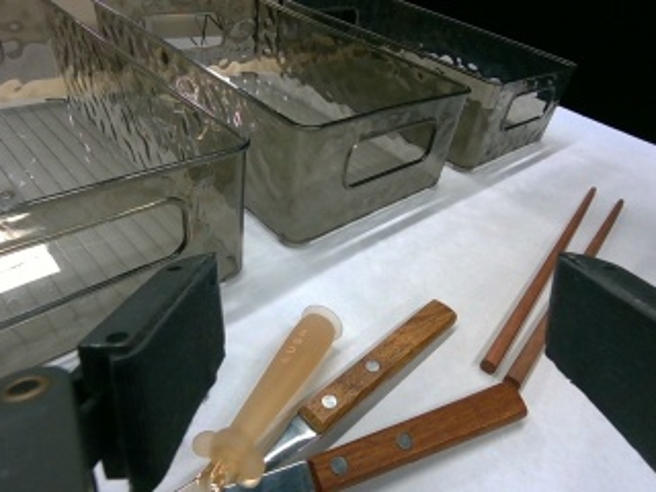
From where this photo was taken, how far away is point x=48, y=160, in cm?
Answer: I'd estimate 29.8 cm.
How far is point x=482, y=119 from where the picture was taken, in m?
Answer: About 0.341 m from the camera.
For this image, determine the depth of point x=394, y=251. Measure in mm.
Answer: About 274 mm from the camera.
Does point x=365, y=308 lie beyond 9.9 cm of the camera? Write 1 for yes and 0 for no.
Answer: 1
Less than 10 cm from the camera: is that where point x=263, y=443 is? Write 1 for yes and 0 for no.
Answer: 0
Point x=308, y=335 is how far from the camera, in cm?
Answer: Point x=308, y=335 sits about 19.5 cm away.
